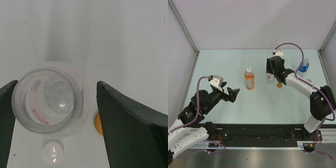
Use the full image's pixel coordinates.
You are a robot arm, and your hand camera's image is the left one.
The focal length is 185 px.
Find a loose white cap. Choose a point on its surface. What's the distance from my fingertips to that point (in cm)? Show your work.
Where the fingertips would meet: pixel (57, 85), depth ≈ 14.9 cm
Loose white cap: pixel (54, 152), depth ≈ 28.4 cm
Forward = object depth − fingertip depth = 28.4 − 14.9 = 13.5 cm
Right of the fingertips ≈ -0.6 cm
Down from the fingertips ≈ 11.9 cm
Straight-line distance = √(forward² + right² + down²) = √(13.5² + (-0.6)² + 11.9²) = 18.0 cm
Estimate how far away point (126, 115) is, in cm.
8.4
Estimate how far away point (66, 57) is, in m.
0.306
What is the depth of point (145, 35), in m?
0.303
